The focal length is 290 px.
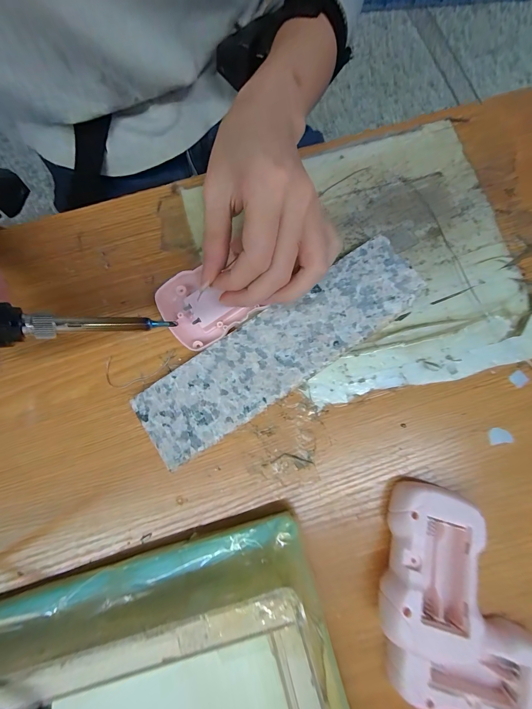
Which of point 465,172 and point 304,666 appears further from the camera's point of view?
point 465,172

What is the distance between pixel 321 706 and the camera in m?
0.141

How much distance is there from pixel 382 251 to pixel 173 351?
6.52 inches

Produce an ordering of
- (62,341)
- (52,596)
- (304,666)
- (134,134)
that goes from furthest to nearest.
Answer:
(134,134), (62,341), (52,596), (304,666)

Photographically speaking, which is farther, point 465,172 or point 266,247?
point 465,172

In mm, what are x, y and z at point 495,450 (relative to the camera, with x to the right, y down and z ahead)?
(157, 65, 200)

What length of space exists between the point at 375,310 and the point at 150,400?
6.44 inches

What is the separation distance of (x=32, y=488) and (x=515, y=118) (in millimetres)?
491

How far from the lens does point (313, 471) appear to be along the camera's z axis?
200mm

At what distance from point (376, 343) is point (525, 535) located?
15.4 cm

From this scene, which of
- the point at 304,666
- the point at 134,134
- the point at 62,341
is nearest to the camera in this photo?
the point at 304,666

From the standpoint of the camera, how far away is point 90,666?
0.147 meters

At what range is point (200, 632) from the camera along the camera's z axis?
147 mm

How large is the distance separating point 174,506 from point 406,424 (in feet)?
0.552

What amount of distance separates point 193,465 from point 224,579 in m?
0.068

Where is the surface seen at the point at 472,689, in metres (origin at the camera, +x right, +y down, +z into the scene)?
(0.118, 0.192, 0.169)

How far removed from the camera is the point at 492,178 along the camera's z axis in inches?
9.25

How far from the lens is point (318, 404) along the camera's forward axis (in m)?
0.206

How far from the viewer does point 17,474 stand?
206 millimetres

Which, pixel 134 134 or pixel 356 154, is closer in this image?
pixel 356 154

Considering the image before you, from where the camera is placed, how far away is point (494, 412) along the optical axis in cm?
20.4

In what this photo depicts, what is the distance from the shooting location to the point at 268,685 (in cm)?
16.9

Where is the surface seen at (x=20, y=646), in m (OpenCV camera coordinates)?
(-0.136, 0.162, 0.163)
